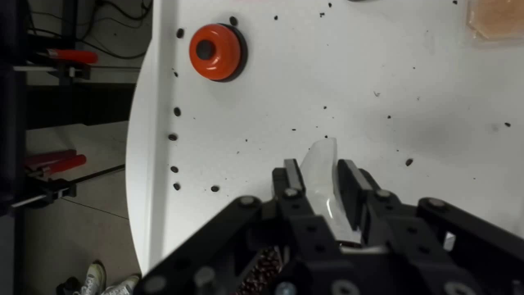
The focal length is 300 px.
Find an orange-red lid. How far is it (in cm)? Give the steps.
Position in the image: (213, 45)
Endpoints: (189, 52), (240, 52)
Apparent size = 240 - 189 = 51 px
Actual size: about 6.1 cm
Distance from the camera = focal length * actual size / apparent size = 300 * 6.1 / 51 = 35.9 cm
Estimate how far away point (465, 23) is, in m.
0.291
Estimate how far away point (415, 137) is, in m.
0.326
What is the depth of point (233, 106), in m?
0.394
